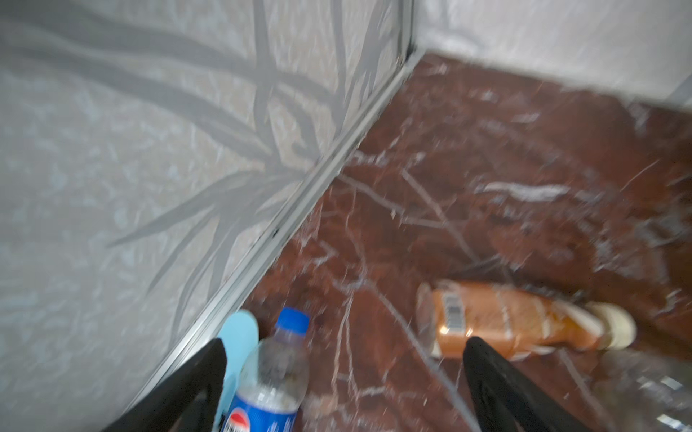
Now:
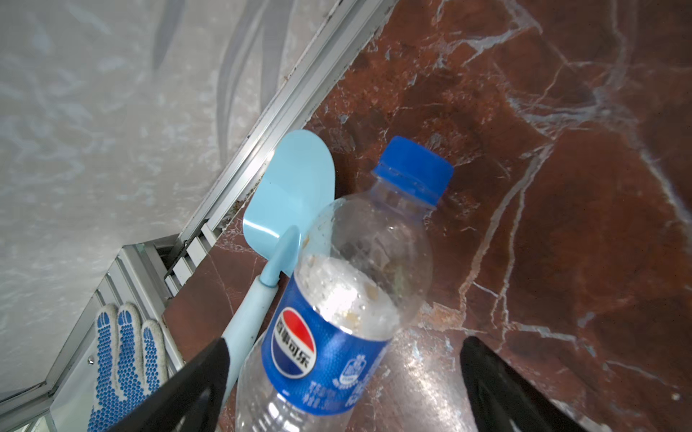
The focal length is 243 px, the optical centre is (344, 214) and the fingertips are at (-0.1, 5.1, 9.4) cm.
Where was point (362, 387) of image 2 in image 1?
out of view
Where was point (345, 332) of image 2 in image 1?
[266, 411]
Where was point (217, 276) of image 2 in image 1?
out of view
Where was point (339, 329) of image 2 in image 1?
[263, 410]
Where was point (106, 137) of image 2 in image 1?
[97, 341]
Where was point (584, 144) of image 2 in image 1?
[362, 295]
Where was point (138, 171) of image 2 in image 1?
[105, 364]
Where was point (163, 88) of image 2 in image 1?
[148, 301]
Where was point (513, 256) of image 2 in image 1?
[350, 353]
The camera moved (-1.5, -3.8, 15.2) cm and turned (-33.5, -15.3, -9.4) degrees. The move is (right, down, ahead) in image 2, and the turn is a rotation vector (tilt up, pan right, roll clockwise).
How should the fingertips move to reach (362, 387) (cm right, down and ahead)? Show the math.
Same point in image 1: out of view, so can't triangulate
Depth by eye ≈ 10.9 cm
Right of the camera ≈ 0.8 cm
Down from the camera ≈ 7.2 cm
Offset = (right, down, depth) - fingertips = (0.8, 7.2, 10.9) - (-0.1, 5.1, 9.4) = (0.9, 2.1, 1.5) cm
Is that point where the fingertips would close? no
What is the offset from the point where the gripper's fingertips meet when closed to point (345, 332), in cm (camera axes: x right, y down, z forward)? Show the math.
Same point in image 1: (266, 411)
Lens distortion: small, but non-square pixels can throw off triangulation
Depth by eye ≈ 9.5 cm
Right of the camera ≈ 0.0 cm
Down from the camera ≈ 4.3 cm
Offset = (right, down, depth) - fingertips = (0.0, 4.3, 9.5) - (-0.1, 5.1, 9.4) = (0.1, -0.8, 0.1) cm
Is that point where the fingertips would close? yes
